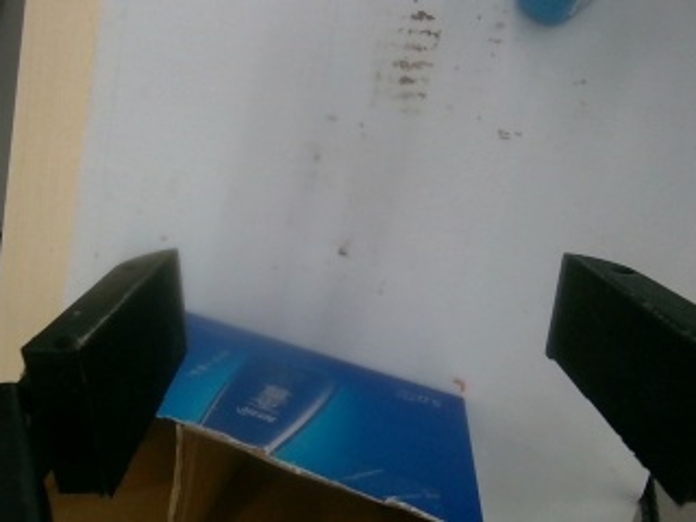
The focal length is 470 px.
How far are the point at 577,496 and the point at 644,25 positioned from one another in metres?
0.336

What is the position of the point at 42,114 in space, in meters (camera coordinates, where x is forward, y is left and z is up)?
(0.420, 0.284, 0.137)

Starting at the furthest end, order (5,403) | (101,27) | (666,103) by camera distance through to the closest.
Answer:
(101,27), (666,103), (5,403)

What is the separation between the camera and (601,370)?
9.0cm

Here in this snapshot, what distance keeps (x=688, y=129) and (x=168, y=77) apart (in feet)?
1.251

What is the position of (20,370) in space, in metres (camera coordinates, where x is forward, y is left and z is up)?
(0.450, 0.327, -0.110)

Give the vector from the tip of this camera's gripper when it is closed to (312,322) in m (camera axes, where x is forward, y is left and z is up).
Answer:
(0.266, 0.032, -0.042)

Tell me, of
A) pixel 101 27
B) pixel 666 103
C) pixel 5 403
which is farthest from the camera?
pixel 101 27

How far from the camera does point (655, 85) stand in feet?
1.063

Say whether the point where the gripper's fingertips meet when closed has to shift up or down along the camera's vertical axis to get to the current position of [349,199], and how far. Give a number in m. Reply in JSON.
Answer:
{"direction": "up", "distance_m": 0.055}

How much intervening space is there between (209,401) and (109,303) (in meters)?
0.198

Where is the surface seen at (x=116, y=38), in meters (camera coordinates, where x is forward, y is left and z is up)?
(0.382, 0.194, 0.187)

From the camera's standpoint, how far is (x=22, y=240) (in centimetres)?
43.8

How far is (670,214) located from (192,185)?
0.353 m

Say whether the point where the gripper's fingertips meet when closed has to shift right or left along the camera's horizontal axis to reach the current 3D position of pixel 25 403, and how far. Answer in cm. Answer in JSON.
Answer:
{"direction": "left", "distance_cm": 4.9}

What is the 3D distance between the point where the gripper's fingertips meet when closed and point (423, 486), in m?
0.160

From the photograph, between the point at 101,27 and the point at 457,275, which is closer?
the point at 457,275

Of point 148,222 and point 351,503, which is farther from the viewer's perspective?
point 148,222

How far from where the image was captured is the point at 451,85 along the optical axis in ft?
1.128

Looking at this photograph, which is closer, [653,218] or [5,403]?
[5,403]

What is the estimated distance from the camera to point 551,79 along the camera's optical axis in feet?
1.093

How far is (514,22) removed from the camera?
33.3 cm

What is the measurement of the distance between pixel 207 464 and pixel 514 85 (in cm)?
32.3

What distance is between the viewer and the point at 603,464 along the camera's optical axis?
0.356m

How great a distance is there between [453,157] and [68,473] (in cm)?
32.3

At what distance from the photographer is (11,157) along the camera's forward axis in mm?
434

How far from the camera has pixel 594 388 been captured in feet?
0.302
